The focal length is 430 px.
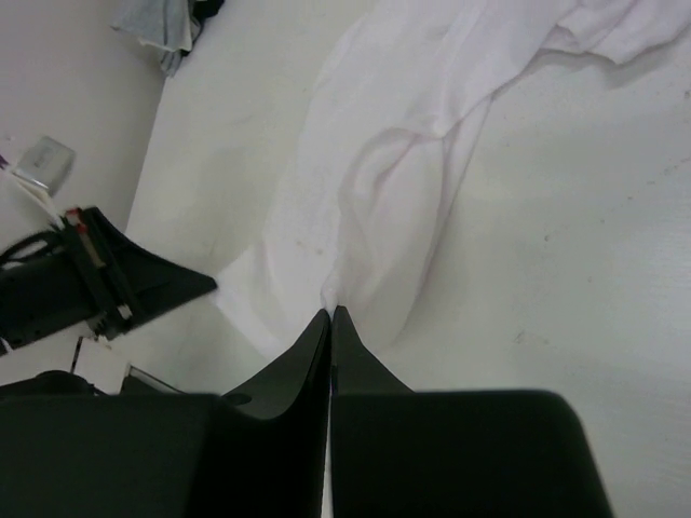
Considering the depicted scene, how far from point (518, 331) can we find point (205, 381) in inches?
12.80

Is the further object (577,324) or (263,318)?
(263,318)

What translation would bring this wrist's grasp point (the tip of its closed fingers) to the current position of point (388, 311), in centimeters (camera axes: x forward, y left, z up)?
(13.2, -3.2, -1.3)

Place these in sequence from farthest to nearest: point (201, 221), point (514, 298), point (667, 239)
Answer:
point (201, 221) → point (514, 298) → point (667, 239)

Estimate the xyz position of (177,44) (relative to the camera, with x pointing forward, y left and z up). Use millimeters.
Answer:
(654, 264, 339)

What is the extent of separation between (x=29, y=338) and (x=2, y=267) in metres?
0.053

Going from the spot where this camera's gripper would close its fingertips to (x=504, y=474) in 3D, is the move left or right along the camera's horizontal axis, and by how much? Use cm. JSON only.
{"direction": "right", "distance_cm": 1.6}

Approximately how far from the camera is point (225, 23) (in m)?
0.613

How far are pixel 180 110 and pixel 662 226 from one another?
25.11 inches

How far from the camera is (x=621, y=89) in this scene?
0.237 m

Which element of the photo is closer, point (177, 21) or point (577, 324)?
point (577, 324)

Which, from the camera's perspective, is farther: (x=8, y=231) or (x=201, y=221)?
(x=8, y=231)

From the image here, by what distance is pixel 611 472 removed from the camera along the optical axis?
0.660 feet

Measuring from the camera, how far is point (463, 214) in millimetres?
286

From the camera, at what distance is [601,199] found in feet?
0.760

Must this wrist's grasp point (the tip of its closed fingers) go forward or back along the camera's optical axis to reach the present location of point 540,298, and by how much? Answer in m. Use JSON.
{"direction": "forward", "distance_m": 0.092}

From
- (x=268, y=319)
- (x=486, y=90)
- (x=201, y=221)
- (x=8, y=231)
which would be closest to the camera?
(x=486, y=90)

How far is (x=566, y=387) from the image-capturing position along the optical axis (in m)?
0.222

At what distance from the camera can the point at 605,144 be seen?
0.236 m

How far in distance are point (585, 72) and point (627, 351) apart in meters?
0.164

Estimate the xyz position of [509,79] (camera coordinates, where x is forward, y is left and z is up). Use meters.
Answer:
(0.285, -0.109, 0.124)

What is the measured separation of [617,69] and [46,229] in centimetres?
39.8

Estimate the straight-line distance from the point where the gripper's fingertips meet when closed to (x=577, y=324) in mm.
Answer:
150

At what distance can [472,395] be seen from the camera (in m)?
0.034

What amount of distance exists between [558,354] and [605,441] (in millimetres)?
46

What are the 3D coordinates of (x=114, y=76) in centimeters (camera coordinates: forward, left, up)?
(71.4, 39.5, 31.8)

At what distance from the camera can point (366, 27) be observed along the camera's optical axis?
396mm
